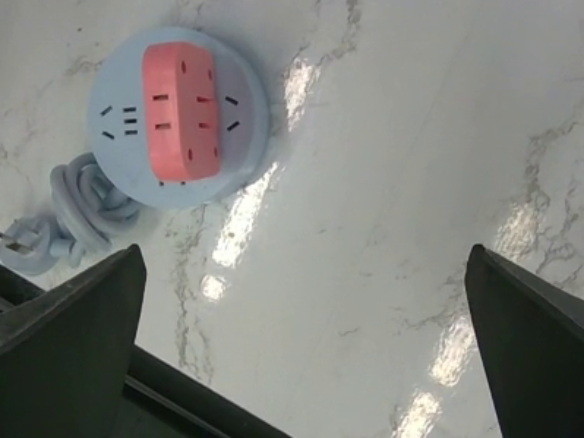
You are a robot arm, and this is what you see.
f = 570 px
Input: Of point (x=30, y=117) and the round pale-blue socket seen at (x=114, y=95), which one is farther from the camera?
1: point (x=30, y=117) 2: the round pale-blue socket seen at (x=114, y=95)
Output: 1: point (x=30, y=117)
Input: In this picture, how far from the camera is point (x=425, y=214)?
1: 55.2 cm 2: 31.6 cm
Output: 2: 31.6 cm
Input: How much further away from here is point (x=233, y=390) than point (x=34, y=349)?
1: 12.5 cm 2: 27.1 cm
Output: 2: 27.1 cm
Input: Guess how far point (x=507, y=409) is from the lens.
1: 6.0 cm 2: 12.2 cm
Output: 2: 12.2 cm
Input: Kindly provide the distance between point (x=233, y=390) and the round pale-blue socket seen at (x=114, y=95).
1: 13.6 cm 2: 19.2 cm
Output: 2: 19.2 cm
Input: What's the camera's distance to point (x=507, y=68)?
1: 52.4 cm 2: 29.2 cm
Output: 2: 29.2 cm
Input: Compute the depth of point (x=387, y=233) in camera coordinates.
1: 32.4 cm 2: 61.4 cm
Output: 1: 32.4 cm
